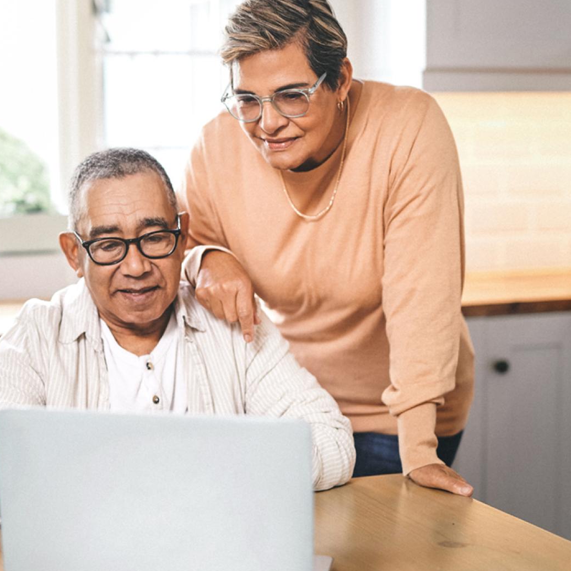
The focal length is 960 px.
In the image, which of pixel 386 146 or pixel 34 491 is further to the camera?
pixel 386 146

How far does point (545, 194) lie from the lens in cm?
352

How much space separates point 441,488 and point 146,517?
59 cm

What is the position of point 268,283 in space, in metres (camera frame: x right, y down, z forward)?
(-0.03, 0.00, 1.88)

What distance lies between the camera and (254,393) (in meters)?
1.68

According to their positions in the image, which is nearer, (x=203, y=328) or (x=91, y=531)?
(x=91, y=531)

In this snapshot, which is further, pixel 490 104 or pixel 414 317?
pixel 490 104

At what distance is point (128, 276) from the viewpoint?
1599mm

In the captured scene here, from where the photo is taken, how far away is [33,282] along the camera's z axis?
2.99 meters

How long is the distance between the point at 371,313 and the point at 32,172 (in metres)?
1.74

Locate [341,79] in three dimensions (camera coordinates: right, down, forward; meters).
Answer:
(0.10, -0.36, 1.70)

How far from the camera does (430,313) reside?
5.29ft

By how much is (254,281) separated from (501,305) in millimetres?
1125

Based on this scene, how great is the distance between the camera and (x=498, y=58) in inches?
119

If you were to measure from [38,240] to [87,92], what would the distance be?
534 mm

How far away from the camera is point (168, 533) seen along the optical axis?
1.00 meters

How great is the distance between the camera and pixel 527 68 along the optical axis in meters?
3.07

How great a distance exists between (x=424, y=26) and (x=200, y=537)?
89.2 inches

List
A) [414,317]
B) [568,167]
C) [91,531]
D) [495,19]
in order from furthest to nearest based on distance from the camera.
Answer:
[568,167]
[495,19]
[414,317]
[91,531]

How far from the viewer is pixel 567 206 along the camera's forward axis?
3558mm

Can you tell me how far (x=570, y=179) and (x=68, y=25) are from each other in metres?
1.87

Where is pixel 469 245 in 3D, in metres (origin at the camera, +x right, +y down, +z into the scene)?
(0.66, -0.14, 3.44)

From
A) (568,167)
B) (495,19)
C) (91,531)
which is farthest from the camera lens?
(568,167)
